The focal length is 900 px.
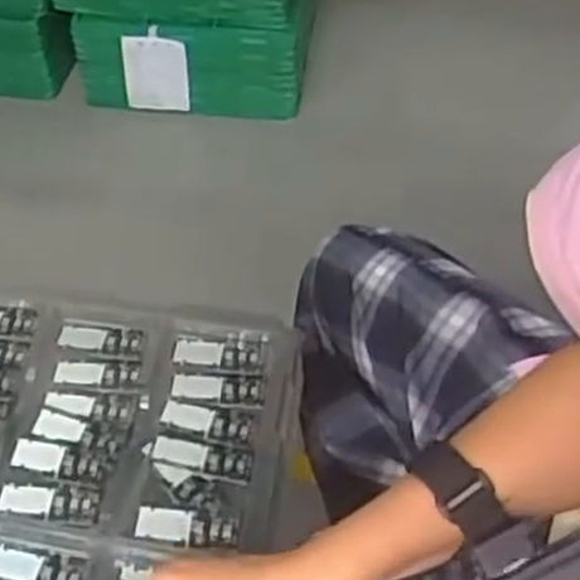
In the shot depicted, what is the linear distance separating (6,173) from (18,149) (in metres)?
0.050

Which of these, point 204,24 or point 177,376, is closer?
point 177,376

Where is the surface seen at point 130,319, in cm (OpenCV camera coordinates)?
(-12.9, 2.3, 72.7)

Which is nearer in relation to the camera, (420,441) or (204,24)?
(420,441)

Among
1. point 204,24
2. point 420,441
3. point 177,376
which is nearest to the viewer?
point 420,441

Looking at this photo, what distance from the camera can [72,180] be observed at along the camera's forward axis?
1584 millimetres

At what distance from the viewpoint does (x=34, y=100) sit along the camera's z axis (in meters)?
1.540

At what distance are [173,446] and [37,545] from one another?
0.113 m

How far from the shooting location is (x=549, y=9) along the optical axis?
66.48 inches

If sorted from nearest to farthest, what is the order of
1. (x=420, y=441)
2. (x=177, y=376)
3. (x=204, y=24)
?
(x=420, y=441), (x=177, y=376), (x=204, y=24)

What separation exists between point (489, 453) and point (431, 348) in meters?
0.197

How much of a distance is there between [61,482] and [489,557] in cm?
33.4

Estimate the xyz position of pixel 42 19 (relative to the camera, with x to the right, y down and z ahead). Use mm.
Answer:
(-411, -447, 1426)

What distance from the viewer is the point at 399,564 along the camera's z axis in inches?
17.91

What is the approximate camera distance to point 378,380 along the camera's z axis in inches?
27.00

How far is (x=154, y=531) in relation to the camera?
63.6cm

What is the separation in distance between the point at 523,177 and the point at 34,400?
89.2 cm

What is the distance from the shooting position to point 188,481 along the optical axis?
0.654 meters

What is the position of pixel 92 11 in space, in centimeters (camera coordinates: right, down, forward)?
(-32.2, -45.3, 140.9)

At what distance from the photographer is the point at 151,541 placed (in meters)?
0.632

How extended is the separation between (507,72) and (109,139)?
736 millimetres

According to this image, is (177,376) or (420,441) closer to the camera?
(420,441)

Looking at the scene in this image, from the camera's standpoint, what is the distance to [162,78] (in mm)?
1457
